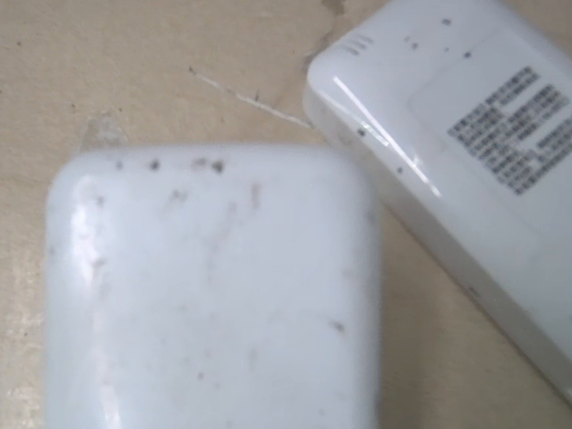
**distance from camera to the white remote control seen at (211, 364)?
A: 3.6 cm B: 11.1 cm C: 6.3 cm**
C

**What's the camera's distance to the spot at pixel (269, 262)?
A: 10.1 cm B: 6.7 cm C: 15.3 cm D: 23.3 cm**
B

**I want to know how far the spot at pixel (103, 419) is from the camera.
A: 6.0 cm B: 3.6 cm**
A

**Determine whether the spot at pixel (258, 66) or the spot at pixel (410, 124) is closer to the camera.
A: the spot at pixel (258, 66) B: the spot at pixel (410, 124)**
B

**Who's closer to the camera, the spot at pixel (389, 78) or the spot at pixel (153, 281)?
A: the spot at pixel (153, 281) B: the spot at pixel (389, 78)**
A

